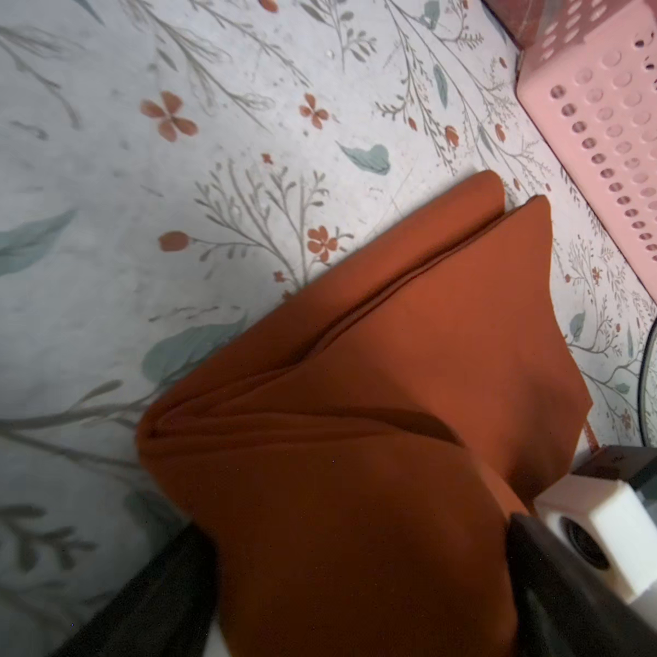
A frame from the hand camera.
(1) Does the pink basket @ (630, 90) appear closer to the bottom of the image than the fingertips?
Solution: No
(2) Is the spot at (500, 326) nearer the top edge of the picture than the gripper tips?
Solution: Yes
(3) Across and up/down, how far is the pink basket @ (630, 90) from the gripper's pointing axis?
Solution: Right by 16.3 cm, up by 10.7 cm
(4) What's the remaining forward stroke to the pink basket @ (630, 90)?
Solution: 19.3 cm
